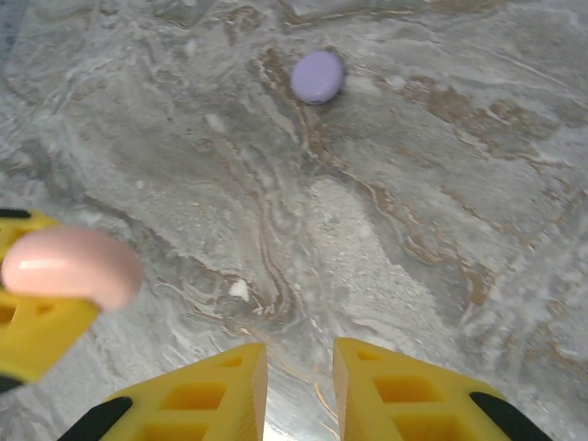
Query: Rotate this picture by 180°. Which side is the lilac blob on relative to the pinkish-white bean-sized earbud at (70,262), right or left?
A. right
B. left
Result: B. left
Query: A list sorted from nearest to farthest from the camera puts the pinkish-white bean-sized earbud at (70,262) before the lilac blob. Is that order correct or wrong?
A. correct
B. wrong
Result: A. correct
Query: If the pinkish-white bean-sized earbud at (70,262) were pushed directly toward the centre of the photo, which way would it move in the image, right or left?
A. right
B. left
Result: A. right
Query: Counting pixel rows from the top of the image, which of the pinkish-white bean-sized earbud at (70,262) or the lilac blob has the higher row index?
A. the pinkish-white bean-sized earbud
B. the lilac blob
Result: A. the pinkish-white bean-sized earbud
